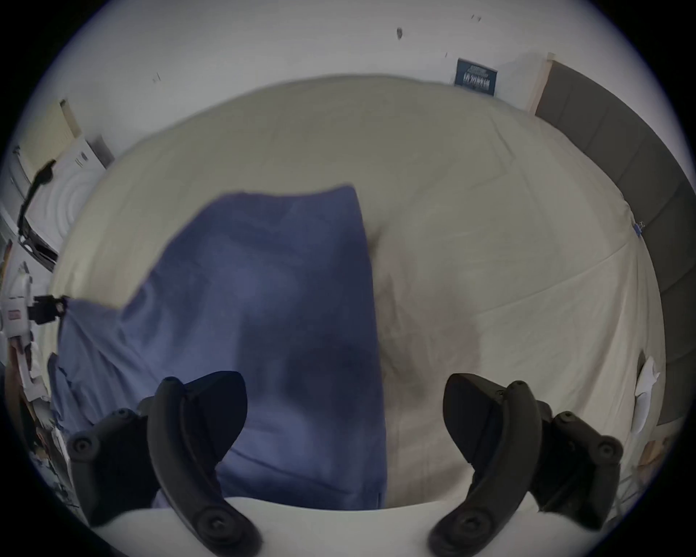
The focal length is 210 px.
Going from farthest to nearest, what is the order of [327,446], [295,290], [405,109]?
[405,109], [295,290], [327,446]

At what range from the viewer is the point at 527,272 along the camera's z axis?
12.8 centimetres

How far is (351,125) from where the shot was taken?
229 millimetres

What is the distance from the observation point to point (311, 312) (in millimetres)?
120

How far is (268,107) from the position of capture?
0.310m

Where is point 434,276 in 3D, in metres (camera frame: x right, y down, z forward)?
(0.058, -0.002, 0.130)

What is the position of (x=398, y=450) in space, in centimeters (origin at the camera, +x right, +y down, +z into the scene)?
(2.8, 9.6, 8.7)

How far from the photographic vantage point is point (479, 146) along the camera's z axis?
20.6 centimetres

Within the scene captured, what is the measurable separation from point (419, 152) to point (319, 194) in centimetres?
13.0

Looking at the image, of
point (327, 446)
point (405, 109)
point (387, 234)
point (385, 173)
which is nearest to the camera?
point (327, 446)

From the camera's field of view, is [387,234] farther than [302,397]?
Yes

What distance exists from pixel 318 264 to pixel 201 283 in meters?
0.091

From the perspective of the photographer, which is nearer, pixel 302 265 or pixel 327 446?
pixel 327 446

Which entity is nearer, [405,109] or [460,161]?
[460,161]

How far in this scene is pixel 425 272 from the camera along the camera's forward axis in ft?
0.432

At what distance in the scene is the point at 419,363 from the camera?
0.108 meters

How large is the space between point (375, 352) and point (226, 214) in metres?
0.160

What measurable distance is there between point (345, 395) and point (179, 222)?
225mm

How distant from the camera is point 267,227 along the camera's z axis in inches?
5.76

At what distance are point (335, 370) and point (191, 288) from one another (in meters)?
0.121

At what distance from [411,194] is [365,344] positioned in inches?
5.05

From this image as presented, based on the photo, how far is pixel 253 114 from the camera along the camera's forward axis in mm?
298

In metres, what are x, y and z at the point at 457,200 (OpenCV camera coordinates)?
(0.098, -0.071, 0.160)
